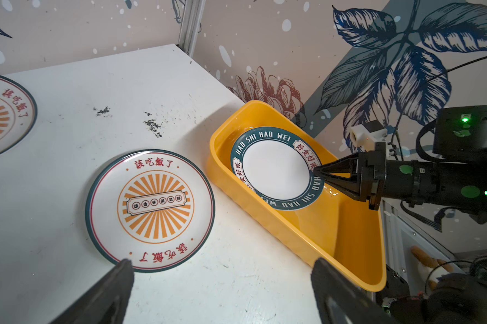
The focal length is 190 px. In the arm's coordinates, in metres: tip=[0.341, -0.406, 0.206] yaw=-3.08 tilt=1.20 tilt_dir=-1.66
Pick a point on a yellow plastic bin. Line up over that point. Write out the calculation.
Yellow plastic bin: at (333, 230)
Where the gripper would land: (165, 305)
Gap right in the image ≈ 0.338 m
Gap up in the image ≈ 0.129 m
Image right, in the arm's axes = (cos(yaw), sin(yaw)) = (cos(-3.08), sin(-3.08)) = (-0.998, -0.062)
Image up, in the arm's axes = (-sin(yaw), cos(yaw)) = (0.062, -0.998)
Move = gap right * image right + gap up * image up = 0.338 * (-0.998, -0.062) + 0.129 * (0.062, -0.998) = (-0.329, -0.150) m
Goal = tip + move = (0.341, -0.406) + (-0.329, -0.150) = (0.012, -0.556) m
Length of the move = sqrt((-0.329)^2 + (-0.150)^2) = 0.362 m
Lined up to begin with (within 0.02 m)? 0.362 >= 0.02, so no
